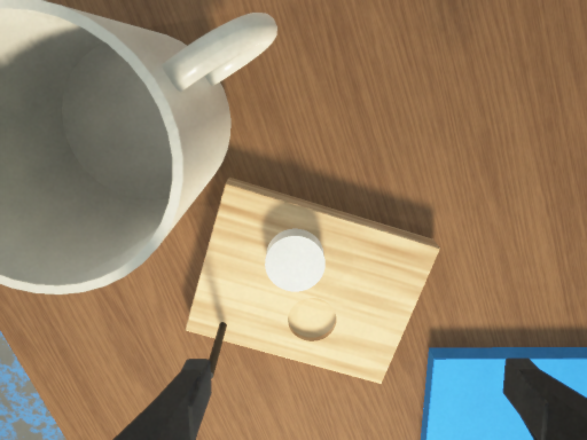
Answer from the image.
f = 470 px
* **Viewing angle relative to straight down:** 18 deg
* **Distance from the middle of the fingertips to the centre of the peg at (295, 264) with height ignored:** 2.8 cm
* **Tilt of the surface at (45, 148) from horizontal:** 90 deg
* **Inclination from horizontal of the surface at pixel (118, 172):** 0 deg
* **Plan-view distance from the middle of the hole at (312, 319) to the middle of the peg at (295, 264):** 3.8 cm
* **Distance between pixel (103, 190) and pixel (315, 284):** 11.9 cm
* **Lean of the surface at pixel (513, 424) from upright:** 90 deg
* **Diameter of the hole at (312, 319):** 2.6 cm
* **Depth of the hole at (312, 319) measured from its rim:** 0.4 cm
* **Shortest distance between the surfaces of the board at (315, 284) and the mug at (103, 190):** 0.7 cm
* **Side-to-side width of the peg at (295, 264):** 3.0 cm
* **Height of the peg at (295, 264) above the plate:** 1.1 cm
